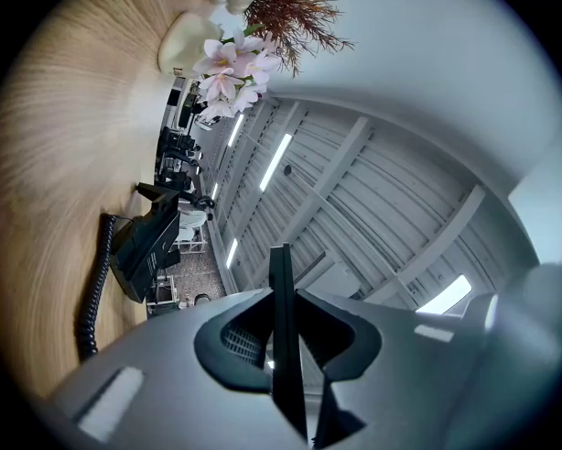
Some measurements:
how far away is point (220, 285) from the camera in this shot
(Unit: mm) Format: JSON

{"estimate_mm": 3988}

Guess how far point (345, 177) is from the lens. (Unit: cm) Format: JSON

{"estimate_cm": 203.9}

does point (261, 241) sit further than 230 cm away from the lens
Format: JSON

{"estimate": true}

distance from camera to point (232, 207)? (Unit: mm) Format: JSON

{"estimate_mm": 5039}

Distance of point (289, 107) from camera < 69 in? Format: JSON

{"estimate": false}

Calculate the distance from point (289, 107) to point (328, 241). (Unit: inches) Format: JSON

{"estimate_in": 138.5}

